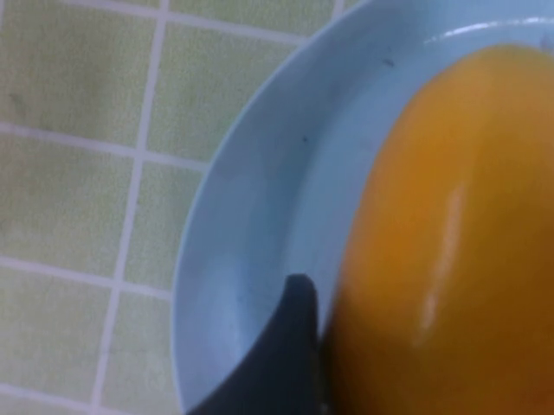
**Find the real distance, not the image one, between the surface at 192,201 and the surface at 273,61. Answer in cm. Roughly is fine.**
I'd say 6 centimeters.

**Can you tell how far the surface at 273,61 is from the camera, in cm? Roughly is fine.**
Somewhere near 18 centimeters.

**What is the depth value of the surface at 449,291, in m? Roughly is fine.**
The depth is 0.09 meters.

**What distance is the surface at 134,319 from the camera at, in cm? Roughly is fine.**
Its depth is about 19 centimeters.

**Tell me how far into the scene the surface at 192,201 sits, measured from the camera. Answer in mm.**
Estimated at 186 millimeters.

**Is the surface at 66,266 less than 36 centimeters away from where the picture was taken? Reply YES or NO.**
YES

